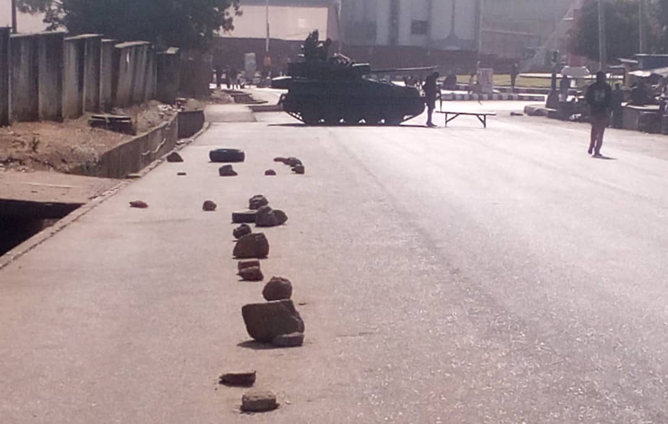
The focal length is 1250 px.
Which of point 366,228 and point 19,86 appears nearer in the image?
point 366,228

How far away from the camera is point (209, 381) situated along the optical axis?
258 inches

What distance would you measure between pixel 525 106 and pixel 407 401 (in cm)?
4789

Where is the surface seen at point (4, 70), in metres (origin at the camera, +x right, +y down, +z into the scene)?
(-4.90, -2.11, 18.56)

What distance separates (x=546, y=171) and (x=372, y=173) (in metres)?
2.93

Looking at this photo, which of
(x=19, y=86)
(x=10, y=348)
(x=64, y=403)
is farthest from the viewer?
(x=19, y=86)

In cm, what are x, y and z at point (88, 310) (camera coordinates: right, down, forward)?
(-165, 66, 841)

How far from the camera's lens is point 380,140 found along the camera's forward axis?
97.0 feet

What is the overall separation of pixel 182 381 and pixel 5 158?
11095 mm

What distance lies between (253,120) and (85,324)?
34.1 meters

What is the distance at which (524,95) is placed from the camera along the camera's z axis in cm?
7181

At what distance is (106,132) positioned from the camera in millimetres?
22500

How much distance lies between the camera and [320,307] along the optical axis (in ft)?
28.0

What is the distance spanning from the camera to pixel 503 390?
638 centimetres

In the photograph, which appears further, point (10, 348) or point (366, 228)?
point (366, 228)

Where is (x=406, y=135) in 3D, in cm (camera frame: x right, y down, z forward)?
(185, -193, 3166)

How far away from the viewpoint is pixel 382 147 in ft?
87.7

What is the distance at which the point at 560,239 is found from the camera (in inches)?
474

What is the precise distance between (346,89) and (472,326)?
3150 cm

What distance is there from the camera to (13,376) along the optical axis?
661 centimetres

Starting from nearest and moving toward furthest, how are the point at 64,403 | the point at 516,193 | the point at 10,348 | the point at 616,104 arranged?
the point at 64,403, the point at 10,348, the point at 516,193, the point at 616,104

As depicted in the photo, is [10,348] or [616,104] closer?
[10,348]

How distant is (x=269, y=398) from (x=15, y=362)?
1703 millimetres
